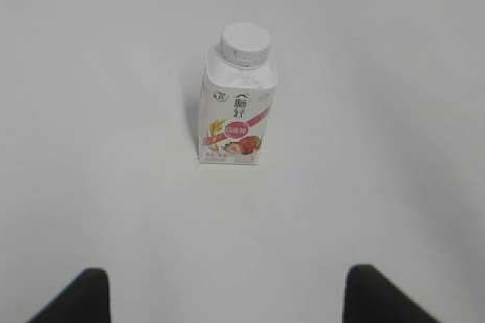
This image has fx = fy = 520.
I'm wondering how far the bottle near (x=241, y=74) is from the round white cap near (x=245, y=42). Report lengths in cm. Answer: My estimate is 2.4 cm.
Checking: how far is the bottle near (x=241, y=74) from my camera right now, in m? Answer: Close to 0.403 m.
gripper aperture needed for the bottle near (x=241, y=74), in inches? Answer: Roughly 2.3 in.
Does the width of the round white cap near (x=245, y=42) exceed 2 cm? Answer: yes
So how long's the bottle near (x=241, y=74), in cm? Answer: around 12.4 cm
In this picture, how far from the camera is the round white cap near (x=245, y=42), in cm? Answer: Estimated at 39.7 cm.
